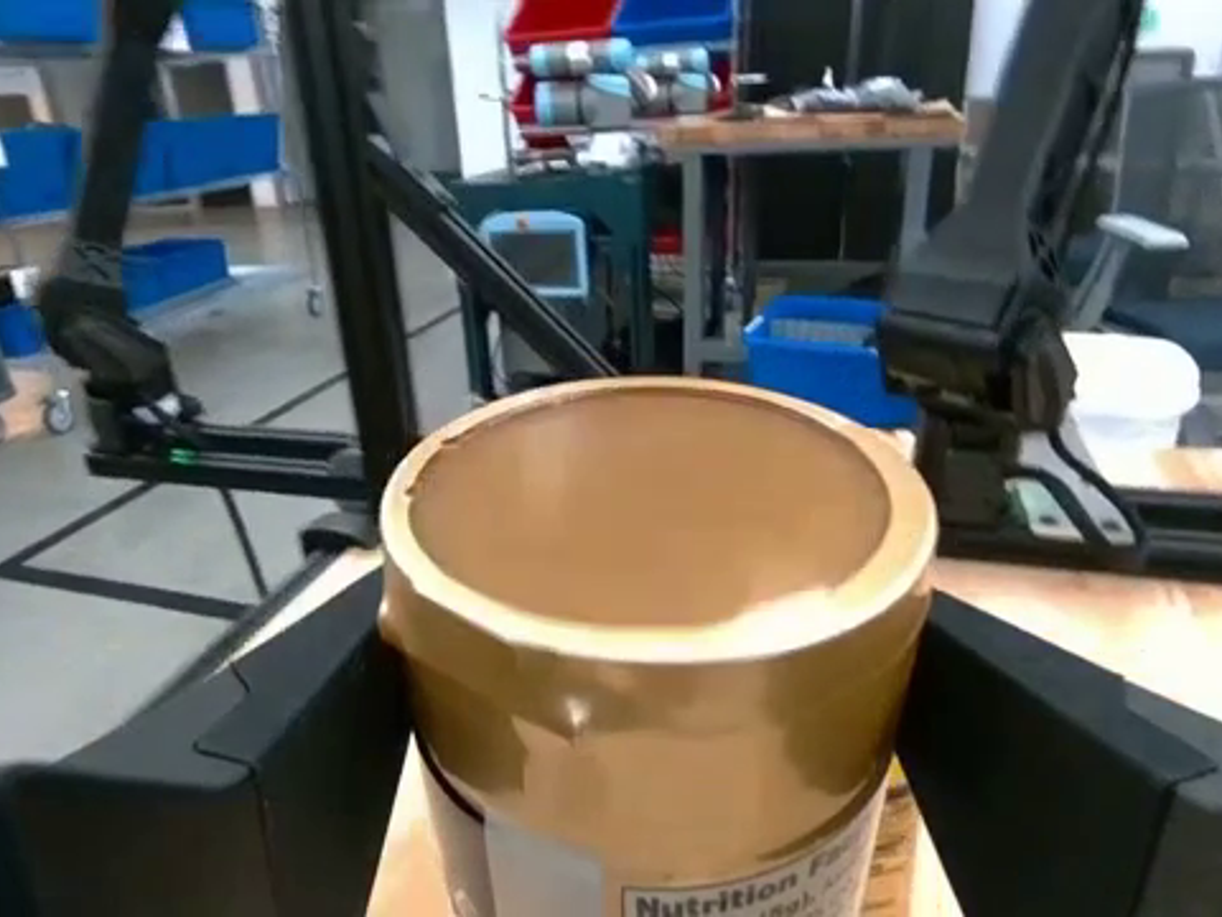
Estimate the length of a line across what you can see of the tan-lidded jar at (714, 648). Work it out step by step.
Actual span ≈ 4.8 cm
Edge pixels: (400, 648), (912, 648)
Apparent span = 912 - 400 = 512 px
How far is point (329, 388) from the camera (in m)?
3.483
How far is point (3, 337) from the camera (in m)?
3.289
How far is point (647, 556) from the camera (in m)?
0.117
